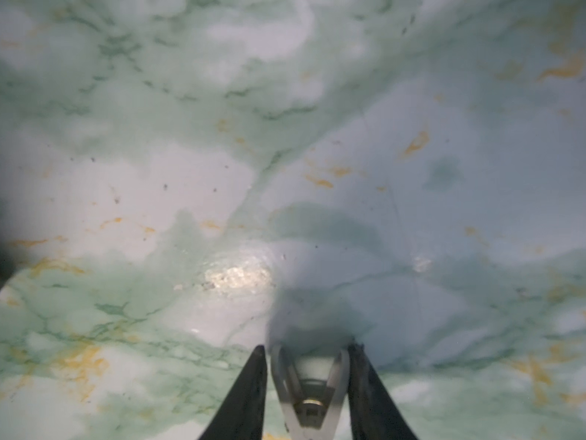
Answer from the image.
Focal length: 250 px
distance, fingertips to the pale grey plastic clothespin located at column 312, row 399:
0.016 m
